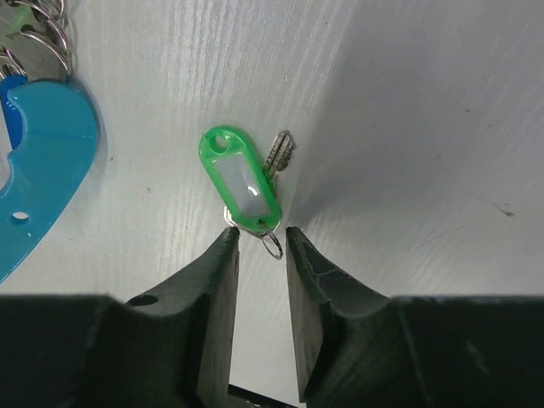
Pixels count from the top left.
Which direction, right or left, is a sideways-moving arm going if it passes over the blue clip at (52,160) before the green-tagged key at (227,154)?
right
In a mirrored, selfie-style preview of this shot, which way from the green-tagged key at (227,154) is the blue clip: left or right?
right
